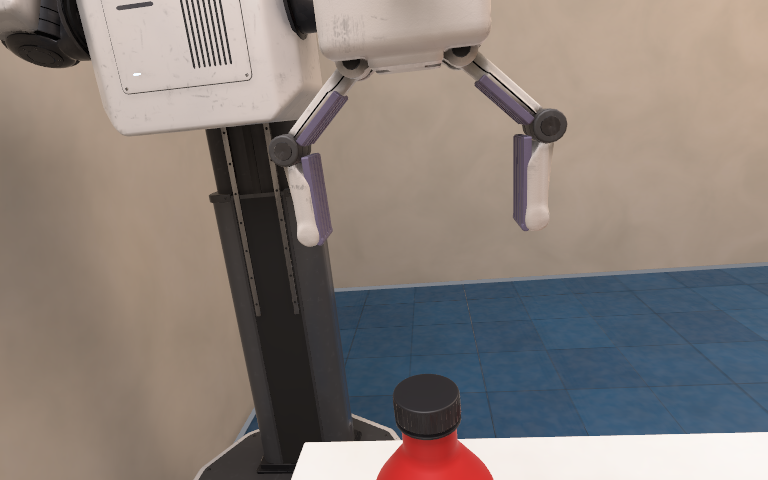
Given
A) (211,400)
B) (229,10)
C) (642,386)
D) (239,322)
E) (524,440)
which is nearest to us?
(524,440)

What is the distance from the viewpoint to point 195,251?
146.2 cm

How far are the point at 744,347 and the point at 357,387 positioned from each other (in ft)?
5.296

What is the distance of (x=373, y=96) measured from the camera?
2.665m

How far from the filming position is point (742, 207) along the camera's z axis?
2.651 metres

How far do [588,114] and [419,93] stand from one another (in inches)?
38.17

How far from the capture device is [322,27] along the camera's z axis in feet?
0.611

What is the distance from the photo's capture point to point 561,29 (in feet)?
8.143

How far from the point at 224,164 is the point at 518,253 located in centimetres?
227.3

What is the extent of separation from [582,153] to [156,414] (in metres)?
2.473

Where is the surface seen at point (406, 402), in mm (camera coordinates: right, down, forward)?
(12, 89, 250)

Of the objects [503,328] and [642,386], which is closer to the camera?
[642,386]

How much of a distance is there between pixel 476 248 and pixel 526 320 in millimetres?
671

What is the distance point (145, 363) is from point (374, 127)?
1.912m

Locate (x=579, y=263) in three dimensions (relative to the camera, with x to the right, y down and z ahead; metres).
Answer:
(1.217, 0.146, 2.828)

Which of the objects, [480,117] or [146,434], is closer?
[146,434]

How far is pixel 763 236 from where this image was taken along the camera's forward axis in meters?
2.685

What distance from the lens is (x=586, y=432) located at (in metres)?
1.502

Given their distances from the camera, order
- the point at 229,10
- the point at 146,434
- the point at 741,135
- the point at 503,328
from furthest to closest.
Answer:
the point at 741,135
the point at 503,328
the point at 146,434
the point at 229,10

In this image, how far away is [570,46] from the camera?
8.204ft

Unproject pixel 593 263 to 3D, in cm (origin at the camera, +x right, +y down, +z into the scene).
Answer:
(130.0, 14.6, 282.0)

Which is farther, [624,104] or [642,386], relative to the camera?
[624,104]

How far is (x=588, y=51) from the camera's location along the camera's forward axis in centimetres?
250.0
